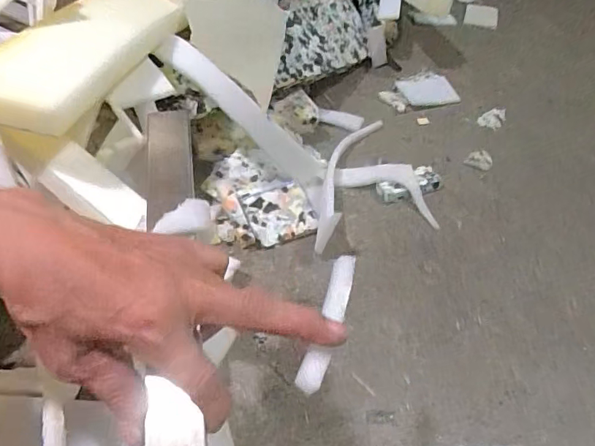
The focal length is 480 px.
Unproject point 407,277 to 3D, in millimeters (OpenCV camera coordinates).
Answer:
(148, 74, 639)

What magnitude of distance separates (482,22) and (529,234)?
0.816m

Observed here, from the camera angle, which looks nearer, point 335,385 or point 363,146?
point 335,385

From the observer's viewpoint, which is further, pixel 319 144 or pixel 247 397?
pixel 319 144

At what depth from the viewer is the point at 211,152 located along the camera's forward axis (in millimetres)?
735

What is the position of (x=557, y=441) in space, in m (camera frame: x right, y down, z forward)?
(0.271, 0.227, 0.496)

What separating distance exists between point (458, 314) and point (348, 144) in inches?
13.74

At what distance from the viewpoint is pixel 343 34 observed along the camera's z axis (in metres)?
0.941

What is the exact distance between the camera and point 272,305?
244 mm

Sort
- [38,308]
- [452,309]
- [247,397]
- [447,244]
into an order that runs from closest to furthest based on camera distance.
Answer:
[38,308] < [247,397] < [452,309] < [447,244]

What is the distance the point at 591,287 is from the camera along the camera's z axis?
25.42 inches

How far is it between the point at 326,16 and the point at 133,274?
79.1cm

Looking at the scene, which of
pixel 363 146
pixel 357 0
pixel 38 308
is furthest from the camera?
pixel 357 0

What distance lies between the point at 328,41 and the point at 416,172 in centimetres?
30.6

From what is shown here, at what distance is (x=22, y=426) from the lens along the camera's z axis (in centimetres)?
45.2

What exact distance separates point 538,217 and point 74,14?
2.301ft

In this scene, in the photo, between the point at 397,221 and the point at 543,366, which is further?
the point at 397,221

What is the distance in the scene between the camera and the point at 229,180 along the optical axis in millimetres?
706

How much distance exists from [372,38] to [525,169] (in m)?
0.424

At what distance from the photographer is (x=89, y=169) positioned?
514 mm

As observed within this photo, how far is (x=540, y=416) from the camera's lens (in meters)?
0.516

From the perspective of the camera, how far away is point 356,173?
769mm

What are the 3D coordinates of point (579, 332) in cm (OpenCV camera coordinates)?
(35.2, 13.7, 59.5)
